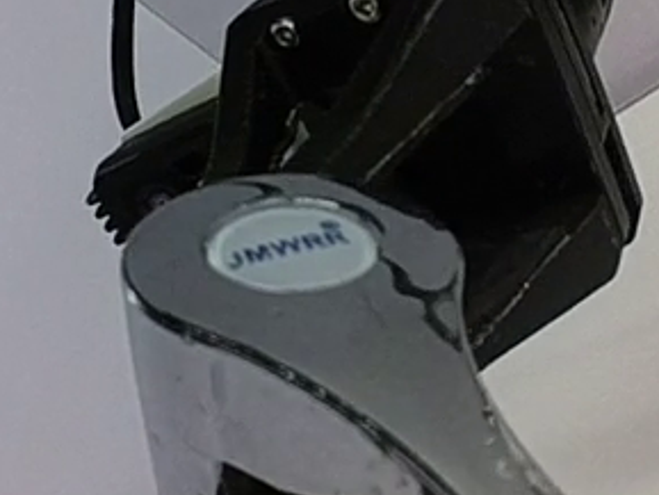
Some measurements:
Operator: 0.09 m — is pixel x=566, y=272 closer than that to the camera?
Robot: no
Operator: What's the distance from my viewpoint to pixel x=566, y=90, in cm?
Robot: 14.6 cm
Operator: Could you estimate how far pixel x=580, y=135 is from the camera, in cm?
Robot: 15.1 cm
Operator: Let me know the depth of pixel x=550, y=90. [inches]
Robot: 5.8 in
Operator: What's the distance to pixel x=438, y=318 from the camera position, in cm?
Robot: 6.5 cm
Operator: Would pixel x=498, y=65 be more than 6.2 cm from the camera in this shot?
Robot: yes
